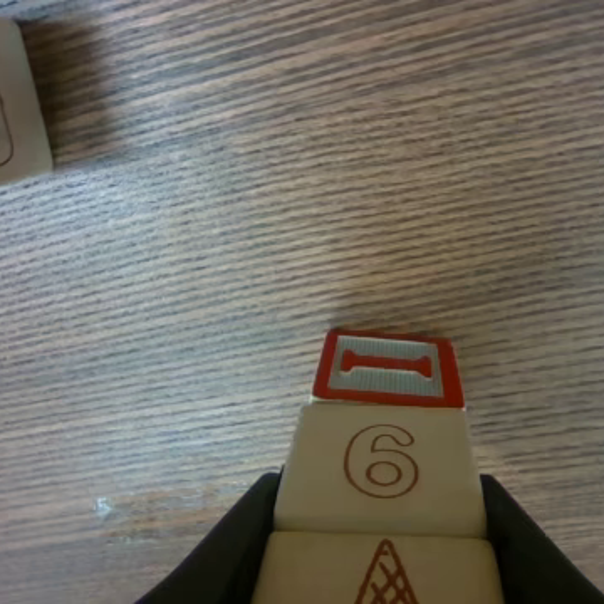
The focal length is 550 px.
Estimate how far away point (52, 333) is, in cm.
13.5
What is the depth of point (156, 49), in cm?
10.9
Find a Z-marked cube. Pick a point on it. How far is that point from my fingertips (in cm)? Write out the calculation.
Where the fingertips would meet: pixel (378, 500), depth ≈ 9.5 cm
Z-marked cube: pixel (322, 569), depth ≈ 7.0 cm
Forward = object depth - fingertip depth = 7.0 - 9.5 = -2.5 cm
Right of the fingertips ≈ -0.7 cm
Down from the fingertips ≈ 0.0 cm
Straight-line distance = √(forward² + right² + down²) = √((-2.5)² + (-0.7)² + 0.0²) = 2.6 cm
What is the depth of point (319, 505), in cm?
7.8
